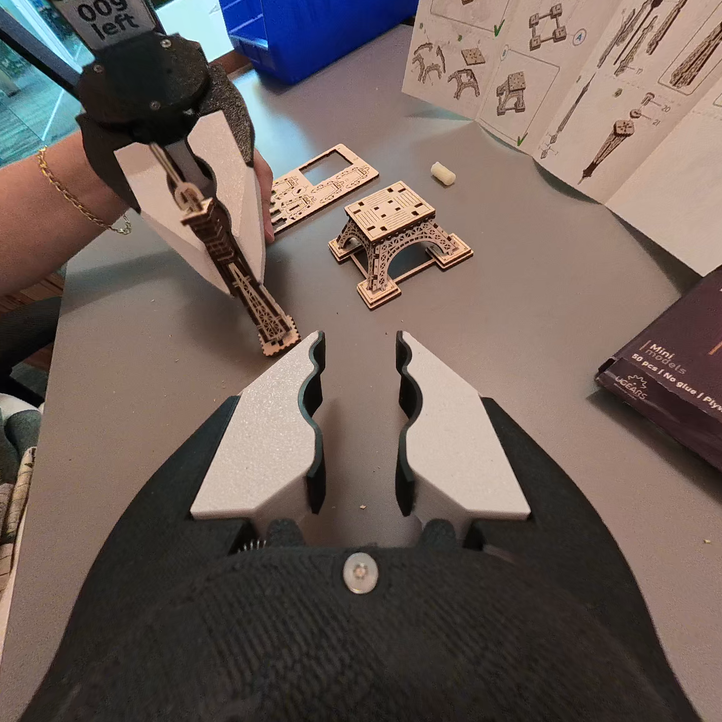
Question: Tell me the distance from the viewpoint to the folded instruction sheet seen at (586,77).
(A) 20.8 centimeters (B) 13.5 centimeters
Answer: (A)

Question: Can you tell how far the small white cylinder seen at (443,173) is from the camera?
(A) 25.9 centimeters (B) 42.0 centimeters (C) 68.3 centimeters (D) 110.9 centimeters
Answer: (A)

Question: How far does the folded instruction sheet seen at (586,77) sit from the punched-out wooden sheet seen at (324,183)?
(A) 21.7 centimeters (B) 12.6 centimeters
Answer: (A)

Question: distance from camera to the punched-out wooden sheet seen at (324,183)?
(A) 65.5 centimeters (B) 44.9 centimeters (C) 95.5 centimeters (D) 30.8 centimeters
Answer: (D)

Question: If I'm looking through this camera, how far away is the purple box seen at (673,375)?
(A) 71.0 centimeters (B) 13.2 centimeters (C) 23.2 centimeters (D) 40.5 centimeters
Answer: (B)

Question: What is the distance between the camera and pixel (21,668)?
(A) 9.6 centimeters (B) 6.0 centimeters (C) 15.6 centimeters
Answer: (C)

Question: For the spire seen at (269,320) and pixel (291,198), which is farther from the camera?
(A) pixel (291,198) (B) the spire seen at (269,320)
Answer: (A)

